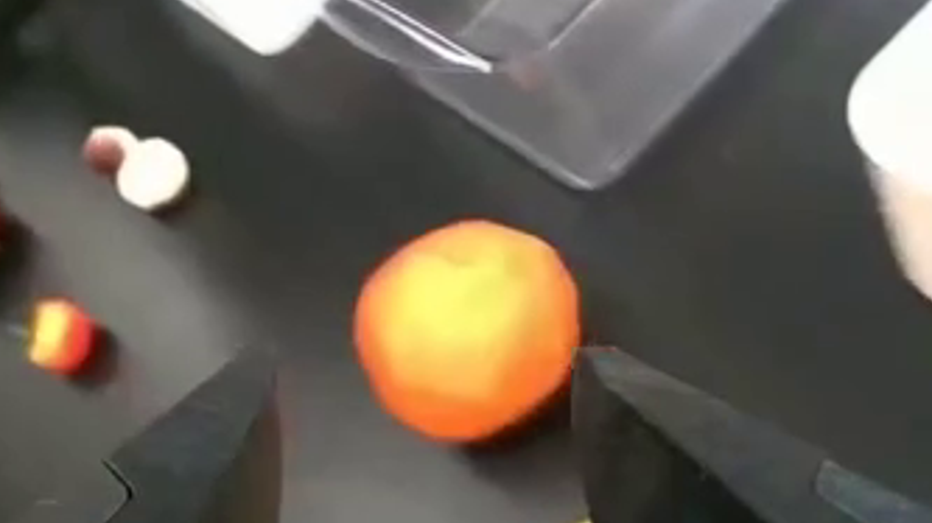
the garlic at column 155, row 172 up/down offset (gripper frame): Down by 7.6 cm.
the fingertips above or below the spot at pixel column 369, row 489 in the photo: Above.
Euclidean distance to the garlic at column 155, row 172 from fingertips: 38.5 cm.
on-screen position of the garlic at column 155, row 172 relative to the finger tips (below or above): Above.
